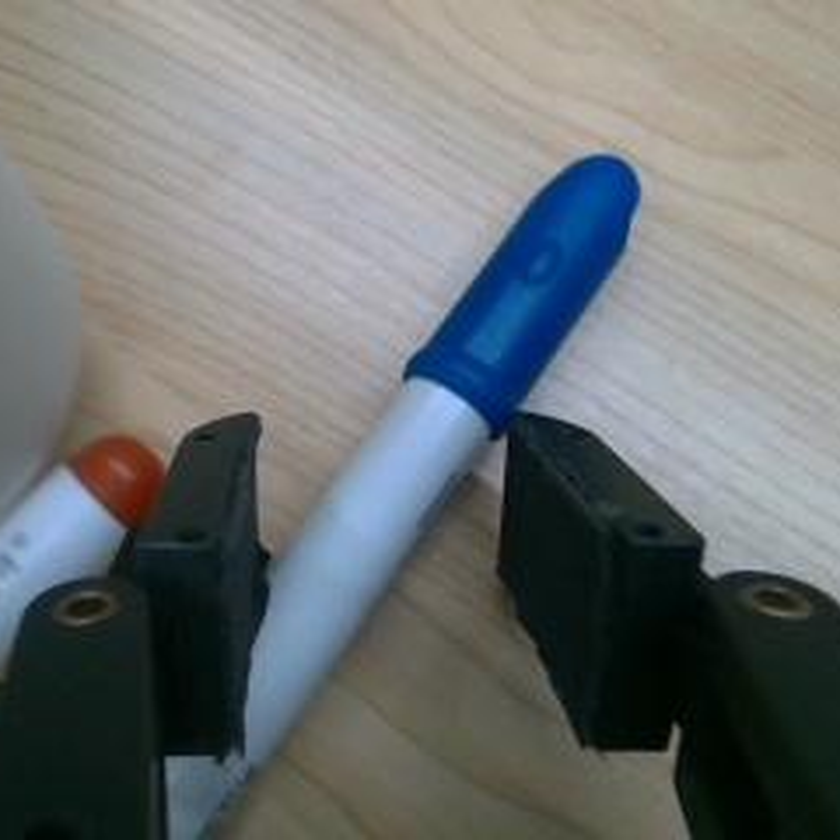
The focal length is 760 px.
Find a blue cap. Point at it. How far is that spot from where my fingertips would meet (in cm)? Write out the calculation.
Where the fingertips would meet: at (376, 478), depth ≈ 11.2 cm
Blue cap: at (484, 355), depth ≈ 10.0 cm
Forward = object depth − fingertip depth = 10.0 − 11.2 = -1.2 cm
Right of the fingertips ≈ 1.3 cm
Down from the fingertips ≈ -1.7 cm
Straight-line distance = √(forward² + right² + down²) = √((-1.2)² + 1.3² + (-1.7)²) = 2.5 cm
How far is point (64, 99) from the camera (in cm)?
13.7
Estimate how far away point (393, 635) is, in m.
0.109
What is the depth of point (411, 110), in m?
0.133
